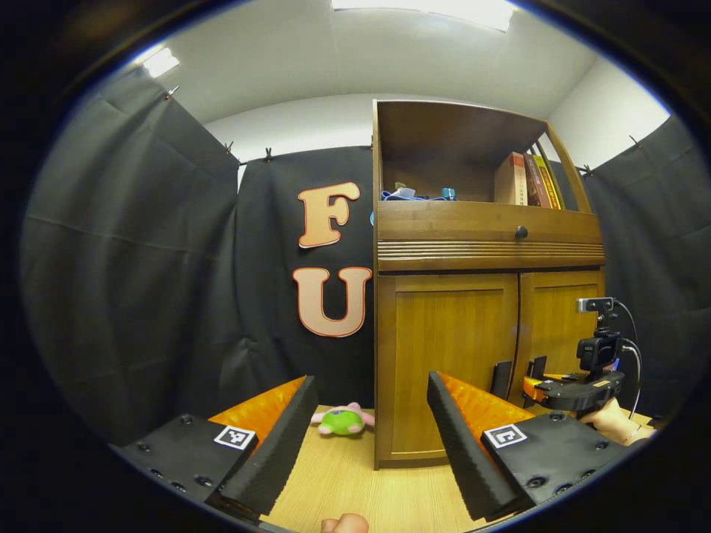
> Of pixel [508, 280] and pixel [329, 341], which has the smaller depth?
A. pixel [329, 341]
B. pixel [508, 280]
B
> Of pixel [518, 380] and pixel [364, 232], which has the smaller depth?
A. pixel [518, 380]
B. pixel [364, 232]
A
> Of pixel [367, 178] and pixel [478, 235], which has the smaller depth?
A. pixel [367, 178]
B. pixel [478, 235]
B
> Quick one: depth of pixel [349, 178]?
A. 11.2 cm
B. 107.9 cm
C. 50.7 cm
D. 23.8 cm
B
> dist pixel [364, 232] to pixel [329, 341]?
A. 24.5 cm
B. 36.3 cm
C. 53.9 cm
C
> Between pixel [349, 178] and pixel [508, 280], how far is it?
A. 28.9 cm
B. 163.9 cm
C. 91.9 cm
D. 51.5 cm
C
